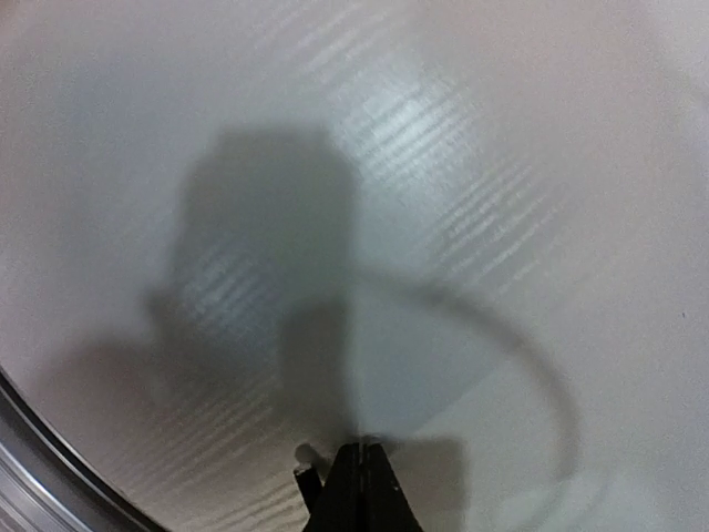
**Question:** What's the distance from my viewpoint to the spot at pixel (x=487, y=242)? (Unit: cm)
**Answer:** 8.4 cm

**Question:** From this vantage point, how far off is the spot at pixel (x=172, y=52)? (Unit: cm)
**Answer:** 7.1 cm

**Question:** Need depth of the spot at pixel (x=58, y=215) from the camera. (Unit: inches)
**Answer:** 3.0 in

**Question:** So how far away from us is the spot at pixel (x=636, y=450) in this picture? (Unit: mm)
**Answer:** 104 mm

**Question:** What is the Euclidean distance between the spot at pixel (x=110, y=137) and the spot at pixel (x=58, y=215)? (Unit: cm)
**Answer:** 2.6 cm

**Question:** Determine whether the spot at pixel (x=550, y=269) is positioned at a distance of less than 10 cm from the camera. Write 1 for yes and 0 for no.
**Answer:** 1

